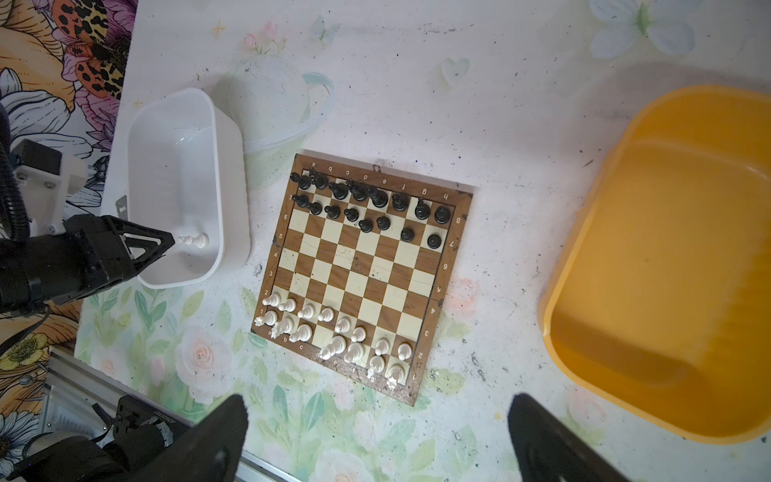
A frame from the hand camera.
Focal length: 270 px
Query: Check the distance from my fingertips to the yellow plastic tray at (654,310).
A) 6.2 in
B) 12.6 in
C) 25.6 in
D) 51.9 in
Result: B
Query: Am I, at my fingertips, closer than 20 in to the board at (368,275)?
A) No
B) Yes
Result: B
Query: Is the black plastic chessmen at (443,213) on the gripper's right or left side?
A) left
B) right
Result: B
Query: In the direction the fingers point, how far is the black plastic chessmen at (443,213) ahead of the jaws?
A) 9.0 in
B) 18.9 in
C) 4.3 in
Result: A
